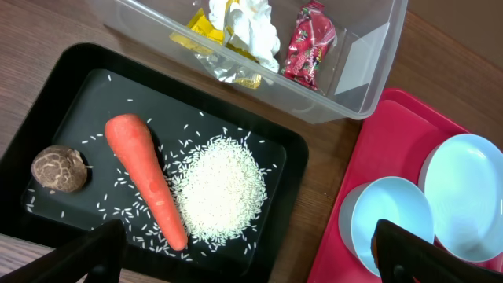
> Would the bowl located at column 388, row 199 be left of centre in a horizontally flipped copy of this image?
Yes
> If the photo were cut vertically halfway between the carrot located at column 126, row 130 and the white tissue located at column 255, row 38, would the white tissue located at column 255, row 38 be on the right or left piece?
Right
